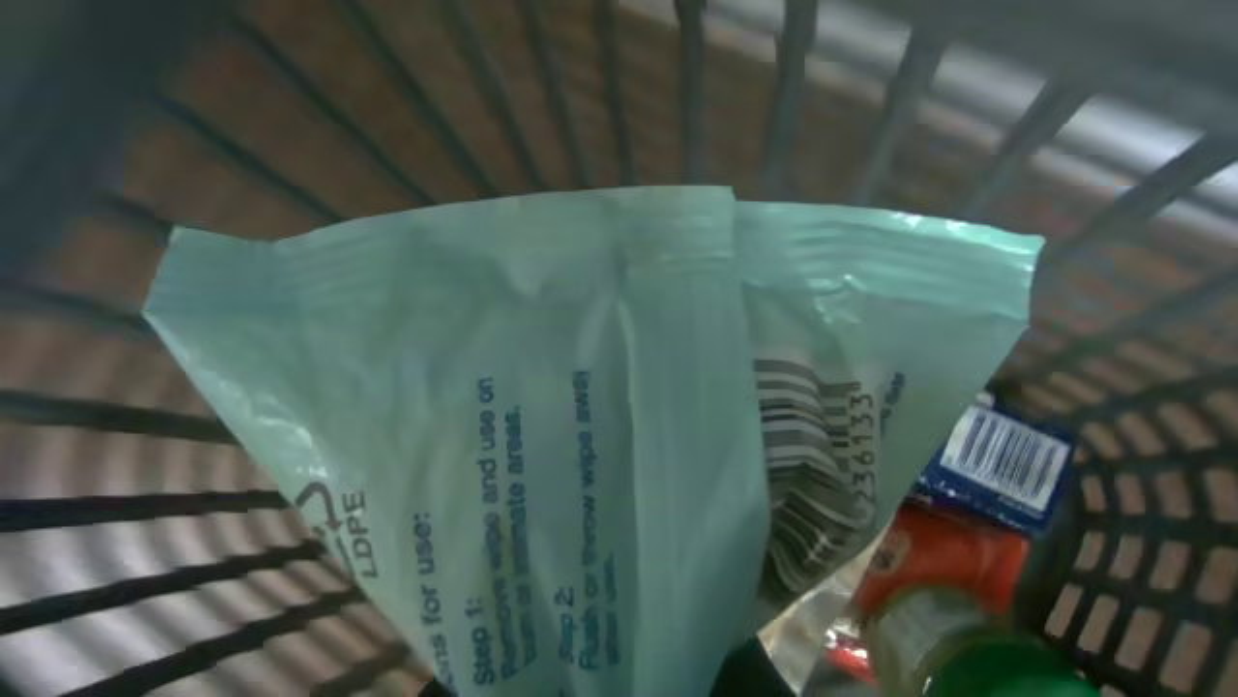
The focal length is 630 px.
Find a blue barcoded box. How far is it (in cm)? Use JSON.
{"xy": [997, 455], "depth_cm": 26.9}
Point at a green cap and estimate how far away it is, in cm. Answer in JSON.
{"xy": [997, 666], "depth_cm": 22.9}
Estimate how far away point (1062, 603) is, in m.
0.295
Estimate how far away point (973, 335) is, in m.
0.080
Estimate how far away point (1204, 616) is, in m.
0.231
